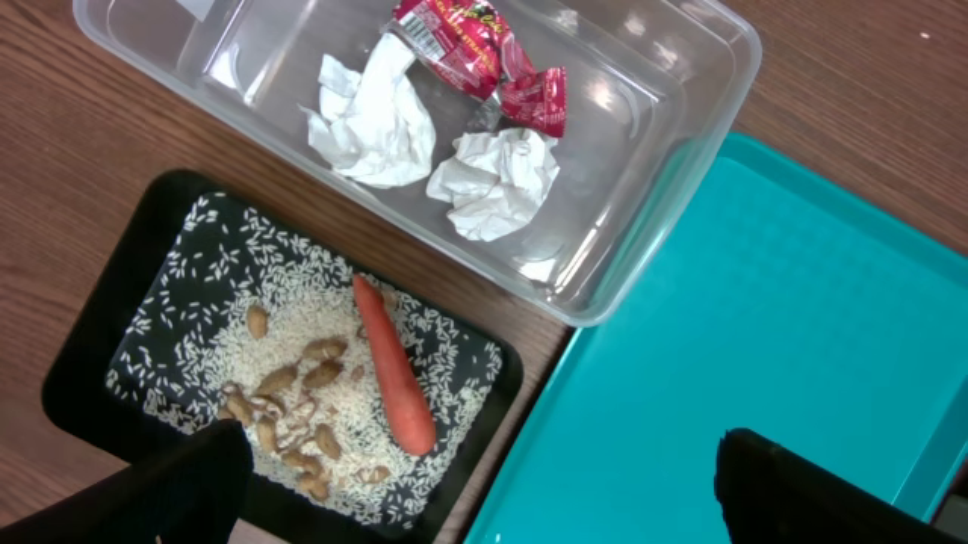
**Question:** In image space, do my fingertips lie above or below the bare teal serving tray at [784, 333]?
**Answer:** The fingertips appear below the bare teal serving tray at [784, 333] in the photo.

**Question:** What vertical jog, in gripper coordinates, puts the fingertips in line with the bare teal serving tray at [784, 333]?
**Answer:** The up/down move of the end effector in its own frame that lines it up with the bare teal serving tray at [784, 333] is 5.1 inches down.

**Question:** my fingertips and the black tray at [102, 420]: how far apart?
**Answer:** roughly 14.7 inches

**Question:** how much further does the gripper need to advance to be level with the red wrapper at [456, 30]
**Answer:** It's 11.1 inches.

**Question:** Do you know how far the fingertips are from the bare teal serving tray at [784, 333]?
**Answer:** About 13.9 inches straight-line.

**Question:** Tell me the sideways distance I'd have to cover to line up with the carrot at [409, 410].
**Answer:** 2.0 inches to the left to line up with the carrot.

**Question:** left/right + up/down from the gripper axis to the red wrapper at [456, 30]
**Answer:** The in-plane displacement from the gripper axis to the red wrapper at [456, 30] amounts to 0.8 inches to the left and 2.9 inches up.

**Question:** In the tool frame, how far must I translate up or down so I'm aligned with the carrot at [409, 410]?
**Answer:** The gripper's vertical error to the carrot at [409, 410], expressed in its own frame, is 6.1 inches down.

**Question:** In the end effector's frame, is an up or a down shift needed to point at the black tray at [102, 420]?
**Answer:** For pointing at the black tray at [102, 420], the required vertical shift in the tool frame is down.

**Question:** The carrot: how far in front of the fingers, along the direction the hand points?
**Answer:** 7.2 inches.

